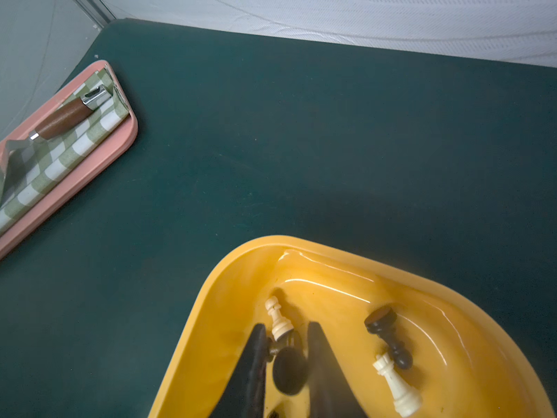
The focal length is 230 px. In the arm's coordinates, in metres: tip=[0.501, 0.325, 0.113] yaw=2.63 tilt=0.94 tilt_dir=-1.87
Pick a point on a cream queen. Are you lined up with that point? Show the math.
Cream queen: pixel (398, 387)
Spot straight below the gripper: (279, 339)
Gap right in the image ~ 0.051 m
Gap up in the image ~ -0.026 m
Image right, in the arm's axes = (cos(yaw), sin(yaw)) = (cos(2.63), sin(2.63)) = (-0.872, 0.490)
Image up, in the arm's axes = (-sin(yaw), cos(yaw)) = (-0.490, -0.872)
Move = gap right * image right + gap up * image up = 0.051 * (-0.872, 0.490) + (-0.026) * (-0.490, -0.872) = (-0.032, 0.048) m
Target = tip + move = (0.501, 0.325) + (-0.032, 0.048) = (0.469, 0.373) m
Length of the move = sqrt((-0.032)**2 + 0.048**2) = 0.058 m
Lined up (within 0.02 m)? 0.058 >= 0.02, so no
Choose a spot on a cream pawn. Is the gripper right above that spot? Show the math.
Cream pawn: pixel (279, 318)
Spot straight below the gripper: (279, 339)
Gap right in the image ~ -0.022 m
Gap up in the image ~ 0.009 m
Image right, in the arm's axes = (cos(yaw), sin(yaw)) = (cos(2.63), sin(2.63)) = (-0.872, 0.490)
Image up, in the arm's axes = (-sin(yaw), cos(yaw)) = (-0.490, -0.872)
Move = gap right * image right + gap up * image up = -0.022 * (-0.872, 0.490) + 0.009 * (-0.490, -0.872) = (0.015, -0.019) m
Target = tip + move = (0.501, 0.325) + (0.015, -0.019) = (0.516, 0.306) m
Length of the move = sqrt(0.015**2 + (-0.019)**2) = 0.024 m
Lined up (within 0.02 m)? 0.024 >= 0.02, so no
